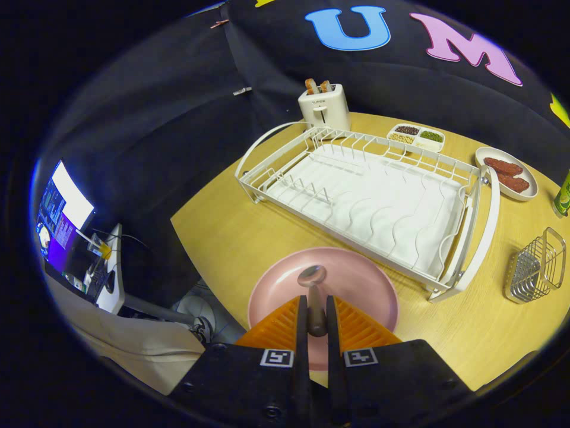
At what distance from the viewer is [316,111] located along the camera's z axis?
42.0 cm

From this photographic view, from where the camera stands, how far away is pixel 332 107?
1.338 ft

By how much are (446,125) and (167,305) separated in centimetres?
191.7

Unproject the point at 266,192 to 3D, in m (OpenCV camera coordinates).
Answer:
(-0.040, -0.054, 0.421)

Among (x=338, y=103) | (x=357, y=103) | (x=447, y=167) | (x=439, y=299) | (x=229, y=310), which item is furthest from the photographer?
(x=357, y=103)

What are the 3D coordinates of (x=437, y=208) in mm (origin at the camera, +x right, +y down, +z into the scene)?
(248, -14, 250)

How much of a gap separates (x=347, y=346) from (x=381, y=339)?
1.9cm

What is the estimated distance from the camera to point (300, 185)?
40.0 cm

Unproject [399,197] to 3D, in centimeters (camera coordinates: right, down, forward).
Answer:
(19.5, -3.5, 29.1)

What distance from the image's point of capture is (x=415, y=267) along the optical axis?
0.688 feet

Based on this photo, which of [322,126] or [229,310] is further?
[322,126]

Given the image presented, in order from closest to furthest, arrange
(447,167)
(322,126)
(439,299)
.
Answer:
(439,299)
(447,167)
(322,126)

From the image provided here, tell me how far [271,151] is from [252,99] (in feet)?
1.85

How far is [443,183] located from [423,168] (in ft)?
0.22

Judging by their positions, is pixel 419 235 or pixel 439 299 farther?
pixel 419 235

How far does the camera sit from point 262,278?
25.0 centimetres

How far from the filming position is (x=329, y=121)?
44.2 cm

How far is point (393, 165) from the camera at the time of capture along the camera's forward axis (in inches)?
13.58

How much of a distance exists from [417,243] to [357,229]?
95 mm

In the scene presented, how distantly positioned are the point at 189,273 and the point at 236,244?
3.246 ft

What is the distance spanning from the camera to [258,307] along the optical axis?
237 mm

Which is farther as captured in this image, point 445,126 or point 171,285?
point 171,285

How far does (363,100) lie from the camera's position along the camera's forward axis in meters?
0.59
